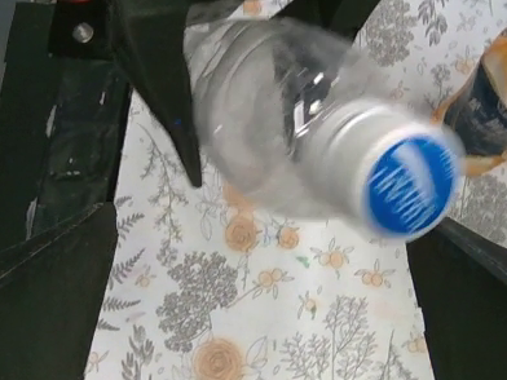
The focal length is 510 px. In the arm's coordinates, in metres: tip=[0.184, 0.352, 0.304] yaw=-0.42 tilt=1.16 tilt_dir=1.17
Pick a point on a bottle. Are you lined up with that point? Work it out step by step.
Bottle: pixel (299, 124)
Going straight down, the gripper lands at: (278, 269)
Offset right in the picture ≈ 0.012 m
Offset up in the picture ≈ 0.023 m
Picture right, in the arm's axes = (cos(yaw), sin(yaw)) = (cos(-0.42), sin(-0.42)) = (0.913, -0.408)
Picture up, in the arm's axes = (-sin(yaw), cos(yaw)) = (0.408, 0.913)
Move = offset right * picture right + offset up * picture up = 0.012 * (0.913, -0.408) + 0.023 * (0.408, 0.913) = (0.020, 0.016) m
New position = tip + move = (0.184, 0.352) + (0.020, 0.016) = (0.204, 0.368) m
Distance to move = sqrt(0.020^2 + 0.016^2) = 0.026 m
Lined up (within 0.02 m)? 0.026 >= 0.02, so no
